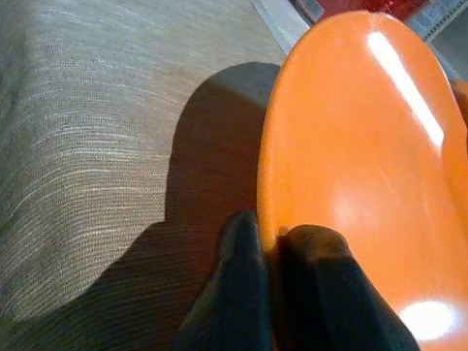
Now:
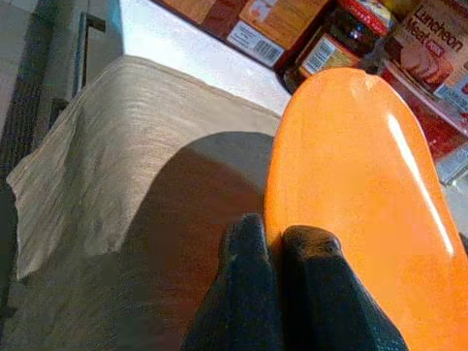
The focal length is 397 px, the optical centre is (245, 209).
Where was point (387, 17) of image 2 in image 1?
out of view
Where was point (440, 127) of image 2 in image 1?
out of view
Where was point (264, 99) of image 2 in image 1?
out of view
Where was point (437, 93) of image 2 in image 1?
out of view
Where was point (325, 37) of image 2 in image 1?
out of view
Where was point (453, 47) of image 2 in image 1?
out of view
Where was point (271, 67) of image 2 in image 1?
out of view
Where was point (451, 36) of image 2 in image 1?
out of view
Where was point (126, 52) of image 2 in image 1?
out of view
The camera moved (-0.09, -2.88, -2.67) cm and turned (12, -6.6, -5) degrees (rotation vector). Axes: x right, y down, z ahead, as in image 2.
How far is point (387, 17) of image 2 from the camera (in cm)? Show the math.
In image 1: out of view, so can't triangulate
Depth by eye ≈ 44.0 cm
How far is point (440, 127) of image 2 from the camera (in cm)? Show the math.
In image 1: out of view, so can't triangulate
Depth by eye ≈ 38.0 cm
